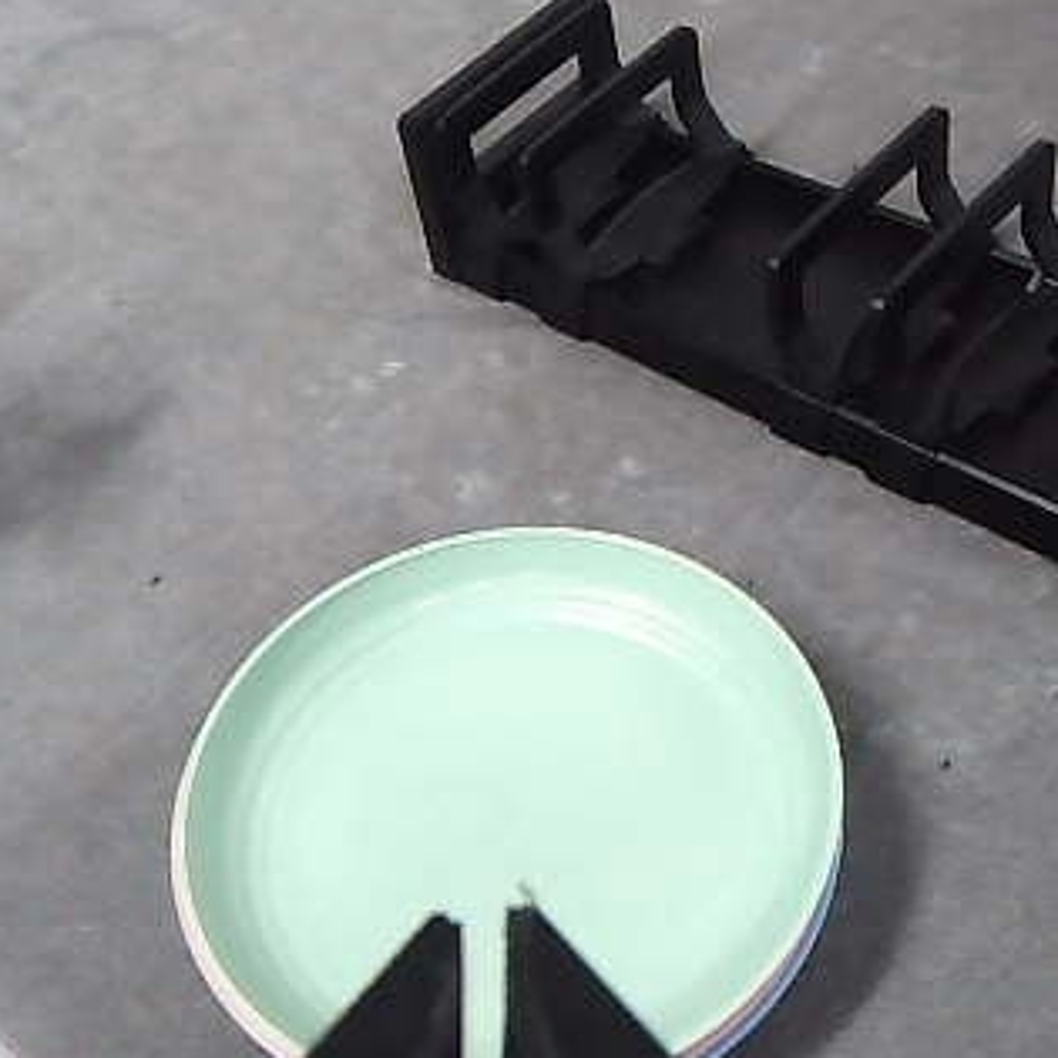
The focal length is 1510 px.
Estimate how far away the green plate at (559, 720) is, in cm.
44.7
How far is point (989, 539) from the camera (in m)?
0.53
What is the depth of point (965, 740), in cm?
48.0
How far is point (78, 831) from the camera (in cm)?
52.0
